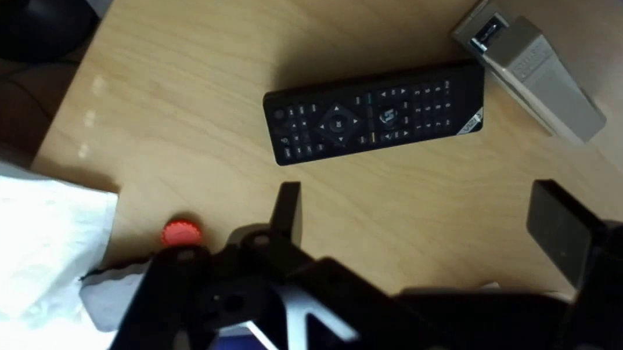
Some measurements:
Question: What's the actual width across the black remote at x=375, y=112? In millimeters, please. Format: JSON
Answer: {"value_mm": 52}

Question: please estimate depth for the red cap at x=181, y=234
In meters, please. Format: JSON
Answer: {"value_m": 0.356}

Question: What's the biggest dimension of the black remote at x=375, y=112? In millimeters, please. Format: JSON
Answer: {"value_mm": 156}

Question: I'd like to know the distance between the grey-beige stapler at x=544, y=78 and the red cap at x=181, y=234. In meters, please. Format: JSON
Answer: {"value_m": 0.301}

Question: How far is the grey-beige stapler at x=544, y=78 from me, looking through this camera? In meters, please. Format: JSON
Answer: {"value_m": 0.280}

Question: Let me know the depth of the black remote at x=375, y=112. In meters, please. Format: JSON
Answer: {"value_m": 0.298}

